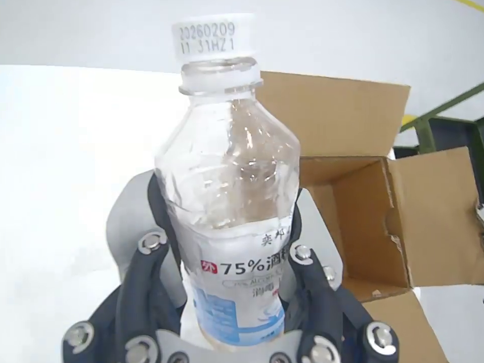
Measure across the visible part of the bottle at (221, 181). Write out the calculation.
Real span ≈ 5.9 cm
Opposite edges: (164, 198), (298, 160)
Span in pixels = √((298 - 164)² + (198 - 160)²) = 139 px
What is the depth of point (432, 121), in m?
0.954
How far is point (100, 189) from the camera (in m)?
0.460
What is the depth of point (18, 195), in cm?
42.2
